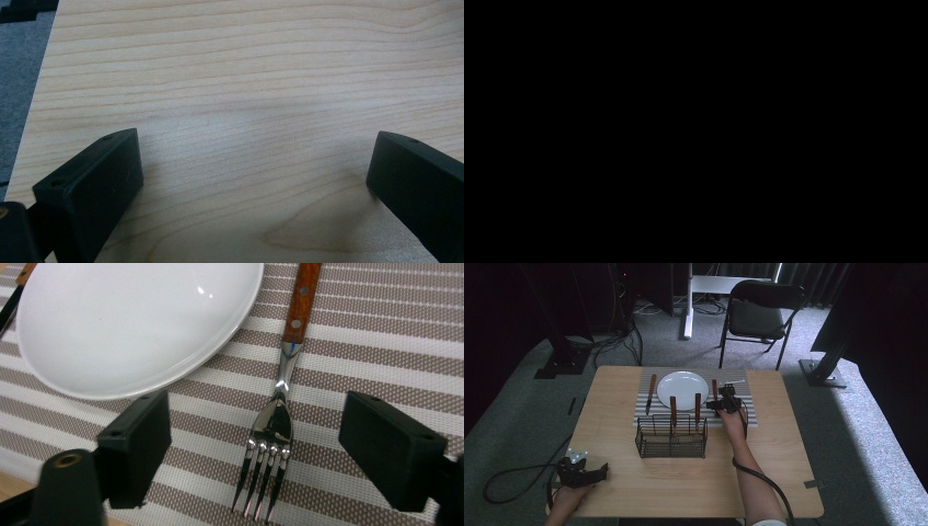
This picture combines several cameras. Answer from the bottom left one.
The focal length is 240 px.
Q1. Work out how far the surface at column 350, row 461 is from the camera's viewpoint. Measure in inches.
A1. about 5 inches

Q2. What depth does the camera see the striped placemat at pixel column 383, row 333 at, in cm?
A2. about 15 centimeters

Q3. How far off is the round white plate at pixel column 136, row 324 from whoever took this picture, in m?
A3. about 0.18 meters

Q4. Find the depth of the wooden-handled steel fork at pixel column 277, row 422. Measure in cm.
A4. about 14 centimeters

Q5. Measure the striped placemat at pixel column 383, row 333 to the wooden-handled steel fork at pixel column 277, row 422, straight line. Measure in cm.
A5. about 9 centimeters

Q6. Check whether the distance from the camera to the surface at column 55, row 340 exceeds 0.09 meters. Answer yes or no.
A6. yes

